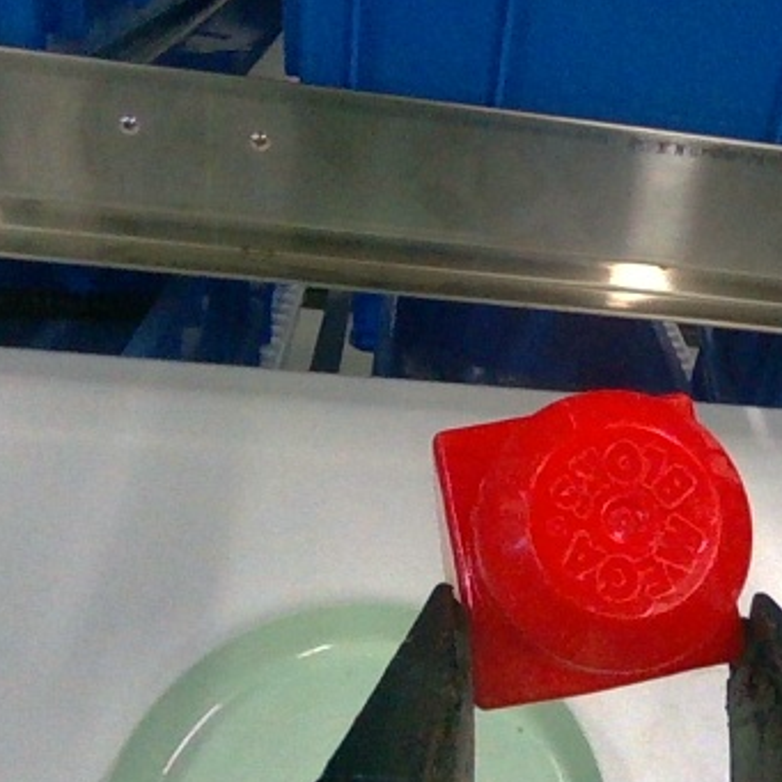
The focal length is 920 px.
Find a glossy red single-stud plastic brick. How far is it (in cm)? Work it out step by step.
Pixel: (599, 507)
Opposite edges: (455, 565), (749, 515)
Apparent span = sqrt((749 - 455)**2 + (565 - 515)**2) = 298 px
Real span ~ 3.1 cm
Distance from the camera = focal length * real span / apparent span = 920 * 3.1 / 298 = 9.6 cm
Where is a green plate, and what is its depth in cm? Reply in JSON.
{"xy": [241, 734], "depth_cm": 36.0}
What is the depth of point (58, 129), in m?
0.406
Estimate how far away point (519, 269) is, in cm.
46.5
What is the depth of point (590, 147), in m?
0.427
